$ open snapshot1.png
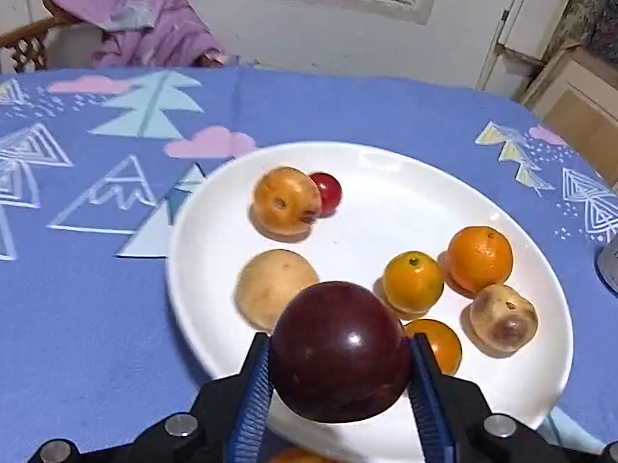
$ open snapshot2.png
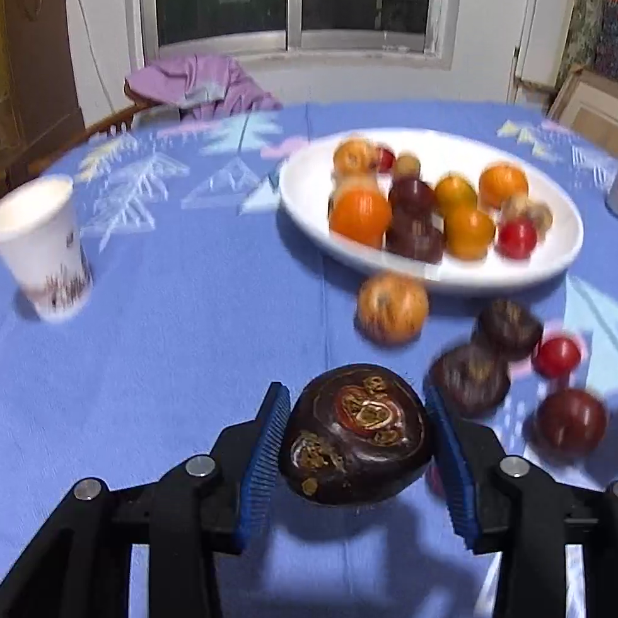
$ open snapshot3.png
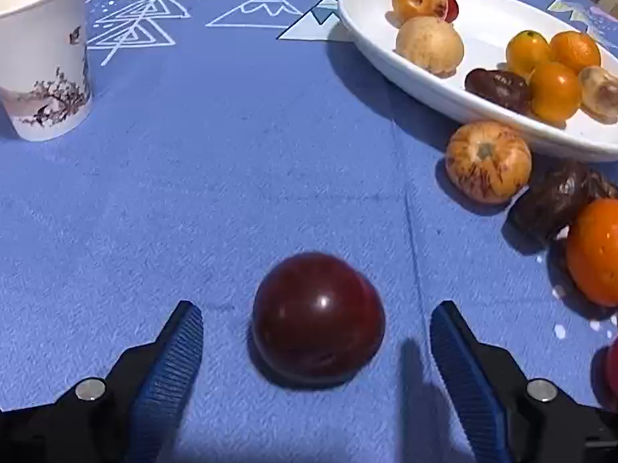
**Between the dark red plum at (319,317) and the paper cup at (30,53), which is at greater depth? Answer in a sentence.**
My answer is the paper cup.

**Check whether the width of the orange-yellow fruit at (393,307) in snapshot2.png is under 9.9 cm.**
yes

